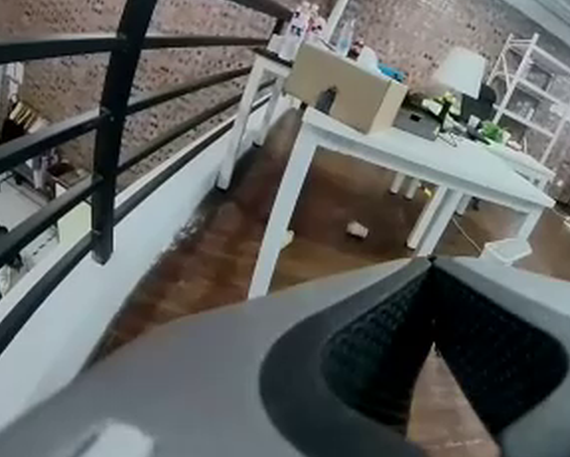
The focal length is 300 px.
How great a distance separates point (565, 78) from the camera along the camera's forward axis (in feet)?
8.212

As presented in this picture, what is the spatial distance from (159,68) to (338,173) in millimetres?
2752

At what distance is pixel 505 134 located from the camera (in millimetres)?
1572

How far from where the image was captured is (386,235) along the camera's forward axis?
1.788m

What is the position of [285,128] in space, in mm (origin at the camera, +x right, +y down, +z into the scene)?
(-36, -905, 2802)

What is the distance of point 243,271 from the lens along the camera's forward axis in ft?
4.416

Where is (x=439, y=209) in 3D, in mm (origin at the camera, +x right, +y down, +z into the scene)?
(756, -59, 1406)

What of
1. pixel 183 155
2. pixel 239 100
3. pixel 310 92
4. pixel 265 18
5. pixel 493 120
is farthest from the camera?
pixel 265 18

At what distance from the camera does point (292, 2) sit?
2914 mm

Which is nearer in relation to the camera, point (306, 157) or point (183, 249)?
point (306, 157)

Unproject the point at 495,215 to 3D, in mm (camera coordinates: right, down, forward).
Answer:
(1934, 4, 2445)

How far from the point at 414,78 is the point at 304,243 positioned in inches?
108.04

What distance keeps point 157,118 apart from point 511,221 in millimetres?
4180

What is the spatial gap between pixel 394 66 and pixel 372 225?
2.327 m

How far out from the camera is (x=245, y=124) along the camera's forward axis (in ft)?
4.924

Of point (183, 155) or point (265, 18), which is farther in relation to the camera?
point (265, 18)

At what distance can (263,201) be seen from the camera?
1.781 metres

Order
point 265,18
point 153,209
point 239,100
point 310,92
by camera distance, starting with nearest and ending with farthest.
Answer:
point 310,92 < point 153,209 < point 239,100 < point 265,18

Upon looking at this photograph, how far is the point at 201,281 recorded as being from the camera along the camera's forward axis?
125.2 cm

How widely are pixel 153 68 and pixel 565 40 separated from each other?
5525mm

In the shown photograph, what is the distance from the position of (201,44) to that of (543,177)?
1831 mm

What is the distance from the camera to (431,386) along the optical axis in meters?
1.085
